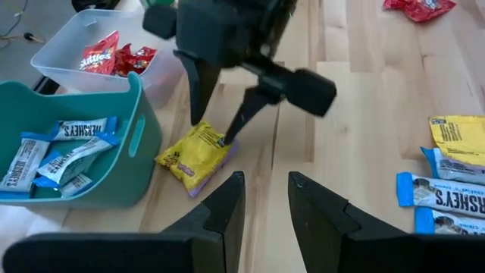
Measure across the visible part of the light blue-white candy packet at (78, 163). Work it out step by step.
Physical size ≈ 2.8 cm
Opposite edges: (71, 151), (84, 171)
Apparent size = sqrt((84 - 71)^2 + (171 - 151)^2) = 24 px
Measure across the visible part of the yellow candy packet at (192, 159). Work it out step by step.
Physical size ≈ 6.8 cm
Opposite edges: (176, 176), (220, 133)
Apparent size = sqrt((220 - 176)^2 + (176 - 133)^2) = 62 px
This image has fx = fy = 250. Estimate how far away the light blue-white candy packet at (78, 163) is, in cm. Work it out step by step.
Depth = focal length * physical size / apparent size = 250 * 2.8 / 24 = 29.2 cm
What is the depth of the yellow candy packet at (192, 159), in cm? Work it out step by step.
Depth = focal length * physical size / apparent size = 250 * 6.8 / 62 = 27.4 cm
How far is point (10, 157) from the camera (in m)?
0.298
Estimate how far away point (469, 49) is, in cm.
31.2
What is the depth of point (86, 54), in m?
0.355
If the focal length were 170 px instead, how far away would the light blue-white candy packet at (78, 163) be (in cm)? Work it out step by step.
Depth = focal length * physical size / apparent size = 170 * 2.8 / 24 = 19.8 cm
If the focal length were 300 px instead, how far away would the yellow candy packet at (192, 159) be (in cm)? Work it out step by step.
Depth = focal length * physical size / apparent size = 300 * 6.8 / 62 = 32.9 cm
